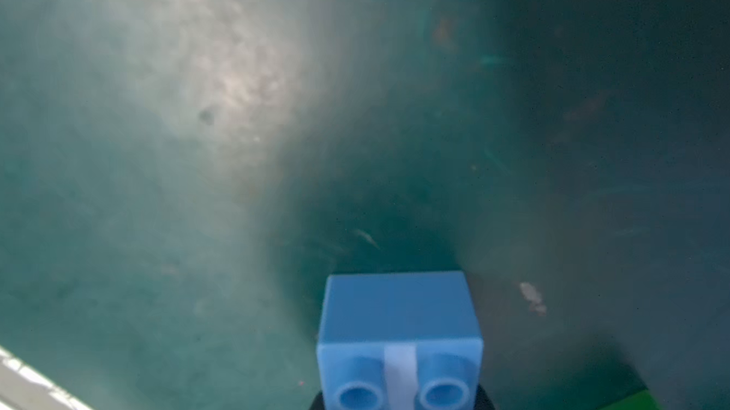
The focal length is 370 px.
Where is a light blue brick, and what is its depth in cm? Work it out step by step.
Location: (401, 341)
Endpoints: (326, 406), (473, 401)
Size in the image = √((473 − 326)² + (406 − 401)²) = 147 px
True size ≈ 3.0 cm
Distance = focal length × true size ÷ size in the image = 370 × 3.0 ÷ 147 = 7.6 cm
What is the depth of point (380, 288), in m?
0.083
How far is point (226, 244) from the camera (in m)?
0.081
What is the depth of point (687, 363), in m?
0.107
